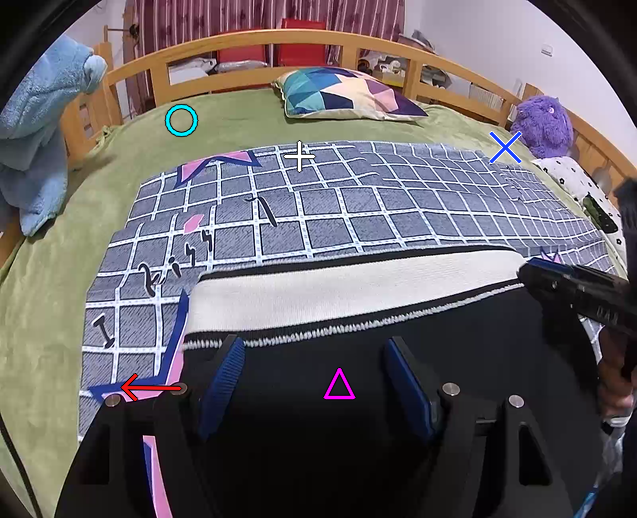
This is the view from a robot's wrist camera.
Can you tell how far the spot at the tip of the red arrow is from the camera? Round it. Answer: It's roughly 5 inches from the lens.
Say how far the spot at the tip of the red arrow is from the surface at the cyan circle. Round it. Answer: approx 25 inches
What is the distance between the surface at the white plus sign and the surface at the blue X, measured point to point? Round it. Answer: Best guess: 35 inches.
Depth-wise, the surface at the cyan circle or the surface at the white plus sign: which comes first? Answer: The surface at the white plus sign is closer to the camera.
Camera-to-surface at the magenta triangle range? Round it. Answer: Estimated at 4 inches.
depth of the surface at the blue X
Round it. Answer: The depth is 25 inches.
